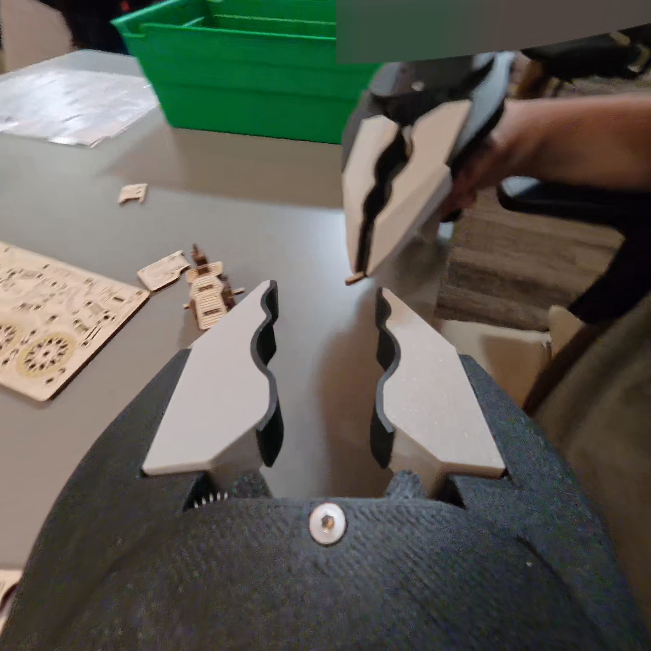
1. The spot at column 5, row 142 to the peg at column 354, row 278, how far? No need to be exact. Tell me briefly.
Just about 50cm.
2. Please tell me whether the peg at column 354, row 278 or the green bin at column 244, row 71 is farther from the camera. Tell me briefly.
The green bin is more distant.
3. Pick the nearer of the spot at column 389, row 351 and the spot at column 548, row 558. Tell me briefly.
The spot at column 548, row 558 is closer.
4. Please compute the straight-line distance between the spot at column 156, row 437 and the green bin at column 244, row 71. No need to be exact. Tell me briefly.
Approximately 40cm.
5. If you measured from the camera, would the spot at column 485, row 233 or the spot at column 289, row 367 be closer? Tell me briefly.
Should be the spot at column 289, row 367.
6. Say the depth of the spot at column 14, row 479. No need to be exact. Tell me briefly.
About 16cm.
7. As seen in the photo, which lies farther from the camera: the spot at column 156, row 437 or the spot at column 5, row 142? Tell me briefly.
The spot at column 5, row 142 lies farther out.
